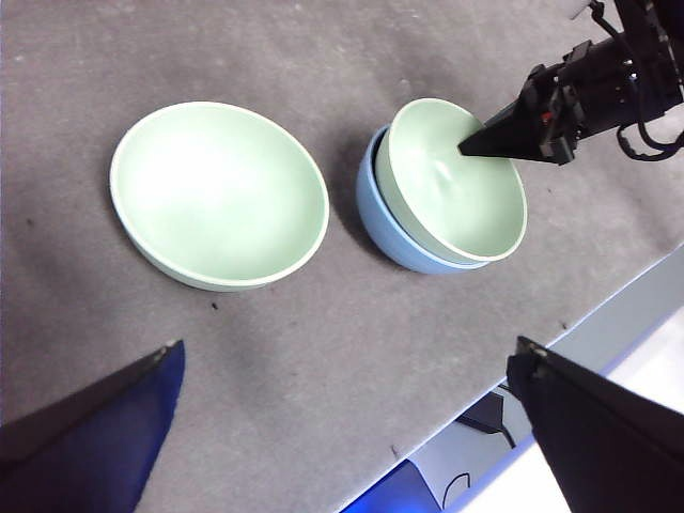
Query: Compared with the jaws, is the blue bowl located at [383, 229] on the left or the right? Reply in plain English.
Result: To reach the blue bowl located at [383, 229], the hand has to go right.
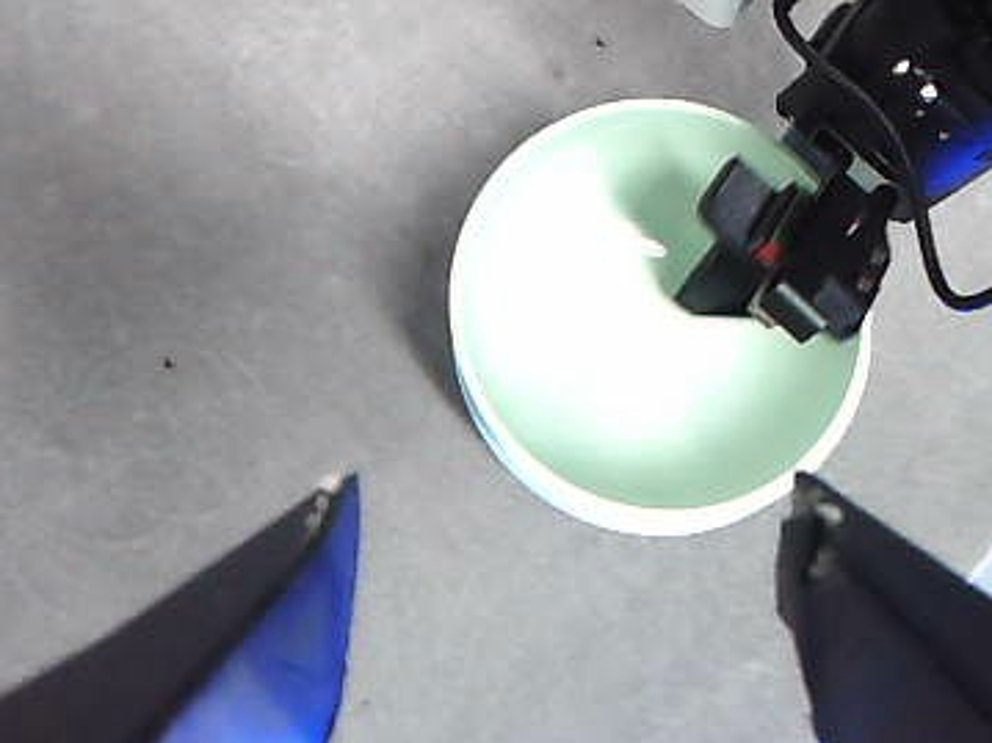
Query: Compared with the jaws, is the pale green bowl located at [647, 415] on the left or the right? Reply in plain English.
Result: To reach the pale green bowl located at [647, 415], the hand has to go right.
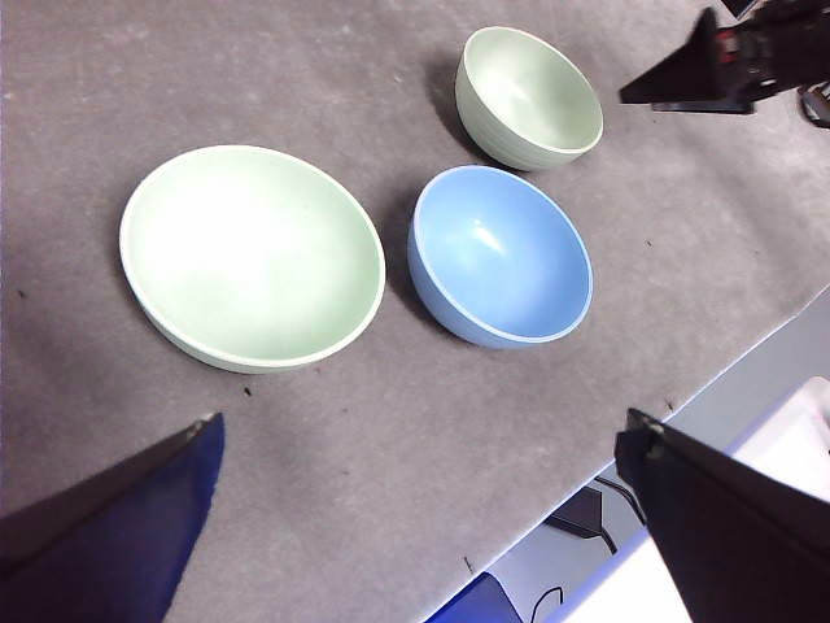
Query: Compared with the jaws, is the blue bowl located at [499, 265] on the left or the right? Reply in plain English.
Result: To reach the blue bowl located at [499, 265], the hand has to go right.
